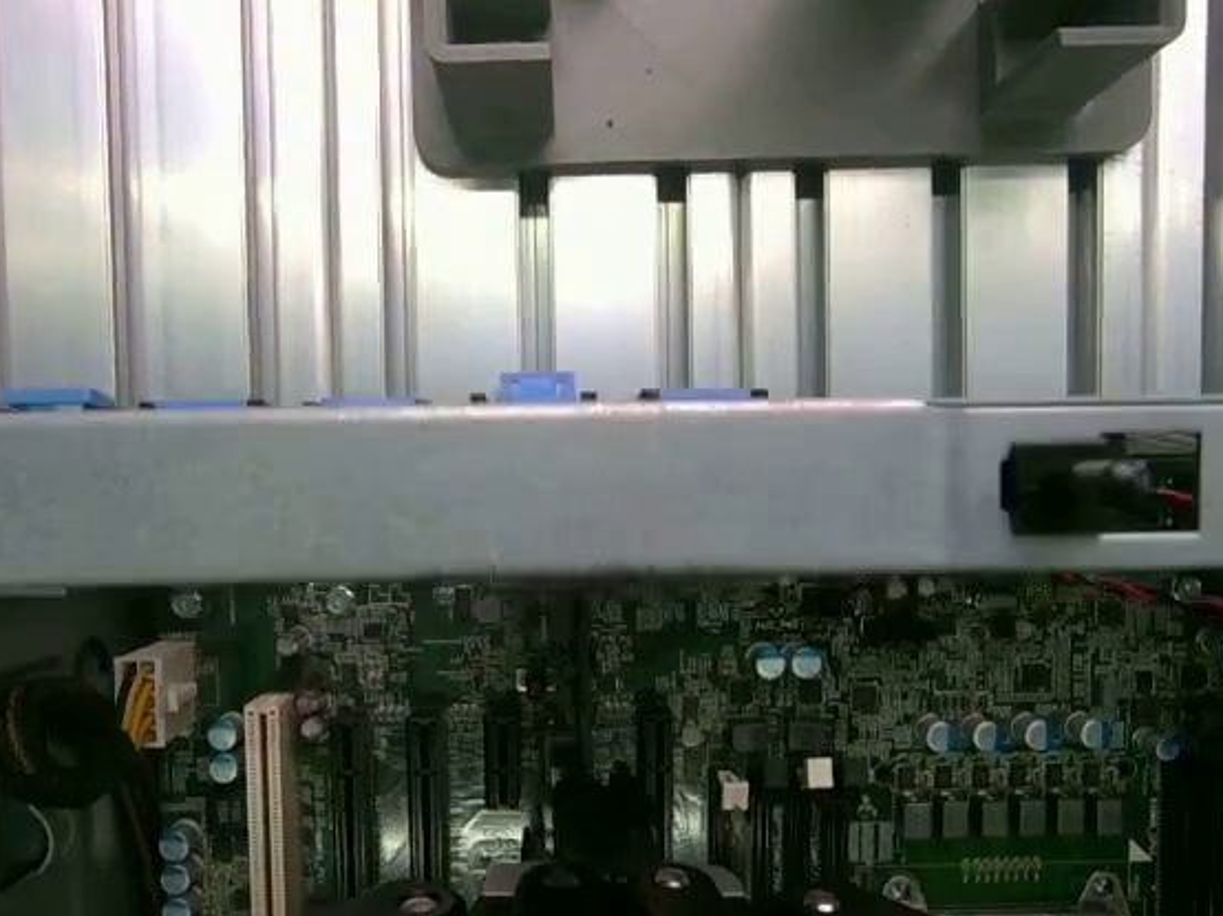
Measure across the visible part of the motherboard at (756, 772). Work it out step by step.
Physical size: about 27.2 cm
Edges: (162, 752), (1160, 786)
Apparent size = sqrt((1160 - 162)^2 + (786 - 752)^2) = 999 px
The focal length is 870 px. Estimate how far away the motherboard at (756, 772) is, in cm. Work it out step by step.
Distance from the camera = focal length * physical size / apparent size = 870 * 27.2 / 999 = 23.7 cm
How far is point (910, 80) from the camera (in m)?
0.244
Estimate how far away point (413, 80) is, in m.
0.246
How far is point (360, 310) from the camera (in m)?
0.251
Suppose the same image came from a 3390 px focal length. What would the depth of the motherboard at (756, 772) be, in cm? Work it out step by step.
Distance from the camera = focal length * physical size / apparent size = 3390 * 27.2 / 999 = 92.3 cm
